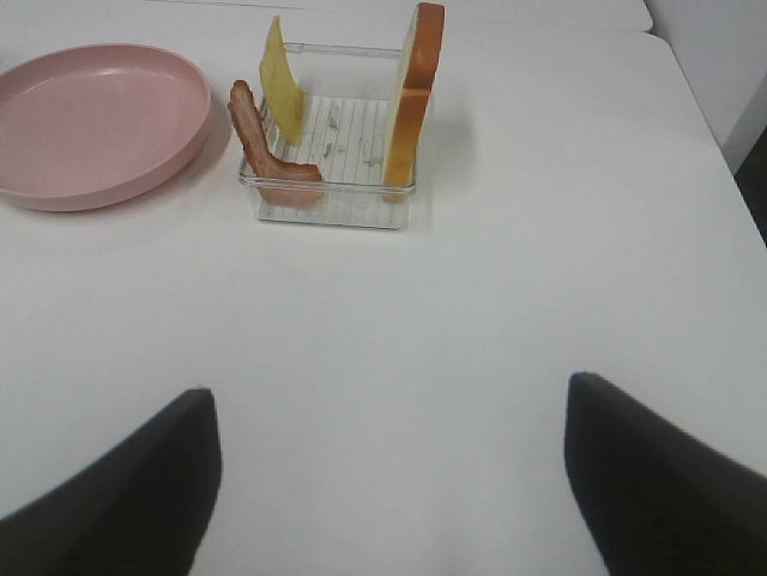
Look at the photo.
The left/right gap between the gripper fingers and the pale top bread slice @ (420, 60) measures 3.2 centimetres right.
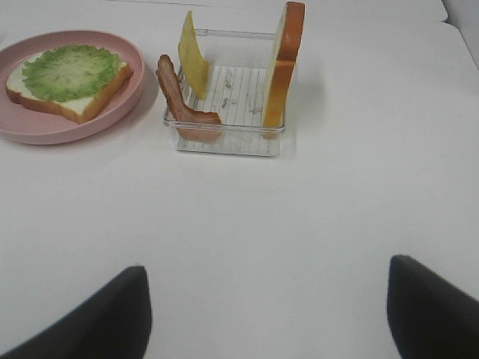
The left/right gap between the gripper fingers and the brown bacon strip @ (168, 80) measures 9.3 centimetres left.
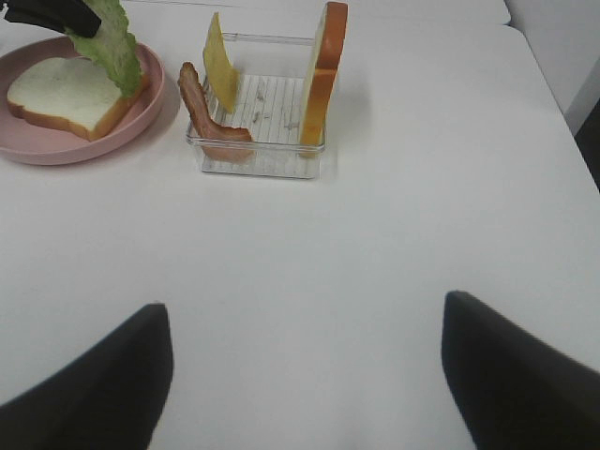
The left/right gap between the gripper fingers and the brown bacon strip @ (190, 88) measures 9.4 centimetres left.
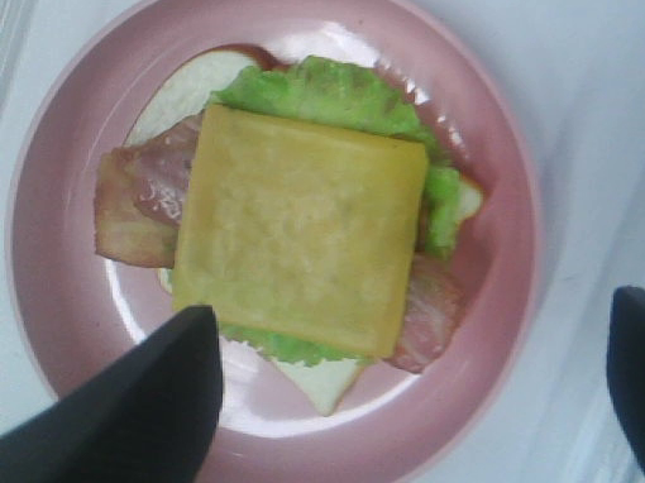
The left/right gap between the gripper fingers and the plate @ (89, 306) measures 12.8 centimetres left.
